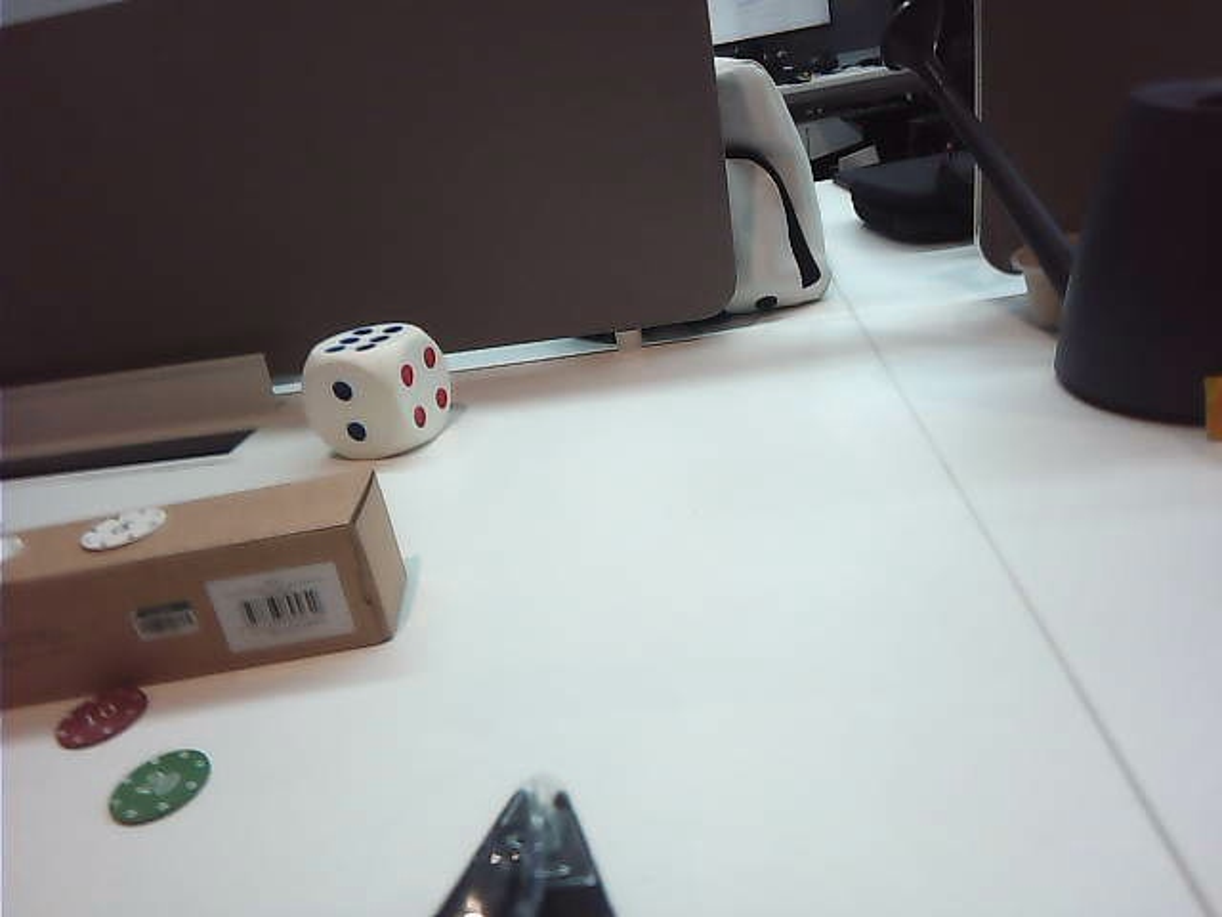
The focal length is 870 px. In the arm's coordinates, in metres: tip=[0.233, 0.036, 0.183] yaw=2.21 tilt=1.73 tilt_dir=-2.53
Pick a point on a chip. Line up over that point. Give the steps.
Chip: pixel (172, 778)
Going straight down, the gripper lands: below the picture
Gap right in the picture ≈ -0.208 m
Gap up in the picture ≈ 0.202 m
Picture right, in the arm's axes = (cos(yaw), sin(yaw)) = (cos(2.21), sin(2.21)) = (-0.597, 0.803)
Picture up, in the arm's axes = (-sin(yaw), cos(yaw)) = (-0.803, -0.597)
Move = gap right * picture right + gap up * picture up = -0.208 * (-0.597, 0.803) + 0.202 * (-0.803, -0.597) = (-0.038, -0.288) m
New position = tip + move = (0.233, 0.036) + (-0.038, -0.288) = (0.195, -0.252) m
Length of the move = sqrt((-0.038)^2 + (-0.288)^2) = 0.290 m
Lined up before the move (within 0.02 m)? 0.290 >= 0.02, so no
